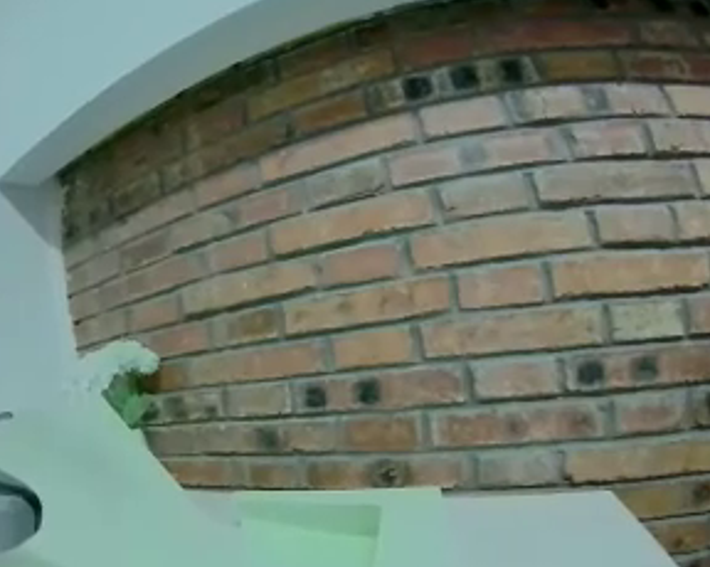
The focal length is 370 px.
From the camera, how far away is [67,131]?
1.763 feet

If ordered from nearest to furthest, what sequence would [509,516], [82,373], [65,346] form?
[509,516] → [82,373] → [65,346]

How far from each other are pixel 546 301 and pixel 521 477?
0.739 ft

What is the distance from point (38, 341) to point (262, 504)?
1.885 feet

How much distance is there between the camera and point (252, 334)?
21.55 inches

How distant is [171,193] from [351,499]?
0.570 m

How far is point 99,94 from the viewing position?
49.8cm

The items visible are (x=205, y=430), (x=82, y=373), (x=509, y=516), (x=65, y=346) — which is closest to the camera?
(x=509, y=516)

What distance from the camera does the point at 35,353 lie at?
0.544 meters

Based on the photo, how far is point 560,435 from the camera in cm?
44.6

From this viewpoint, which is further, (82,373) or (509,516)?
(82,373)

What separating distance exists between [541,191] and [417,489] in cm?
39.9

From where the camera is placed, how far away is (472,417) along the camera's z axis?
0.471m

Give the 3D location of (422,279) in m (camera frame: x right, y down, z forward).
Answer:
(0.088, -0.006, 0.511)

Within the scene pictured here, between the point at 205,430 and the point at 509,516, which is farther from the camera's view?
the point at 205,430

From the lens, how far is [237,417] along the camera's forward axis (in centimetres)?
53.2

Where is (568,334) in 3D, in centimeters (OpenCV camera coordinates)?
(27.1, 5.0, 46.6)

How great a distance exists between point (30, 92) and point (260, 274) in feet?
1.890

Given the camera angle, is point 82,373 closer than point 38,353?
Yes

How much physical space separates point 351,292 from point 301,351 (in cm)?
10.9

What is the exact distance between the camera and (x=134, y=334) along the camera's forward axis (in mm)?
596

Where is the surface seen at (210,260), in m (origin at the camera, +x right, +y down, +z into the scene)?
(-0.227, -0.046, 0.582)

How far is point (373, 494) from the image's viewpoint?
0.345 metres
